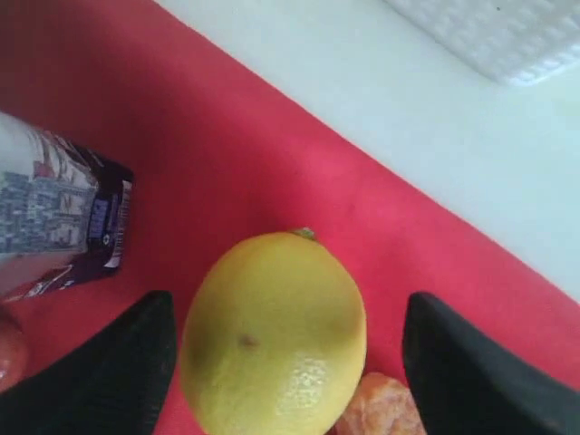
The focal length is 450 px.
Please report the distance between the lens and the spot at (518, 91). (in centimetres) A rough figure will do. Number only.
18
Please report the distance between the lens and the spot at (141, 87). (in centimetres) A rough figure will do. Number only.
18
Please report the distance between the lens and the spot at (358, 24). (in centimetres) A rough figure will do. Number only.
18
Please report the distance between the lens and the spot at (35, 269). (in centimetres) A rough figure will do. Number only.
12
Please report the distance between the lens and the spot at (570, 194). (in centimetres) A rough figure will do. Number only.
17
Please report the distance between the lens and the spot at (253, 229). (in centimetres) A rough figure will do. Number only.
17
